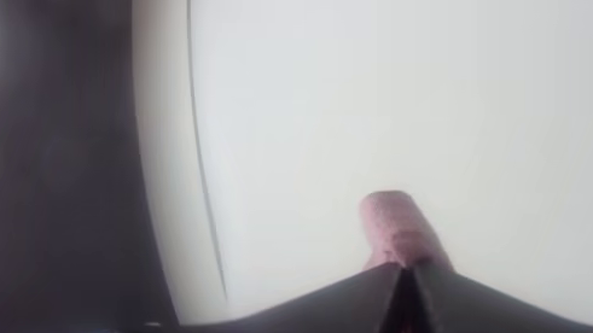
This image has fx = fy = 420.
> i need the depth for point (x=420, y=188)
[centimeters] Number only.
45.3
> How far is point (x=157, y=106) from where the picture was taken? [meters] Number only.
1.225
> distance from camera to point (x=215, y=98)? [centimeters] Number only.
85.7
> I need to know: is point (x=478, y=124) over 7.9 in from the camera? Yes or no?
Yes.
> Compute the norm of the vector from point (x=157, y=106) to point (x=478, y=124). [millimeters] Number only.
1055
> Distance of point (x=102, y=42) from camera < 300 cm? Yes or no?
Yes.
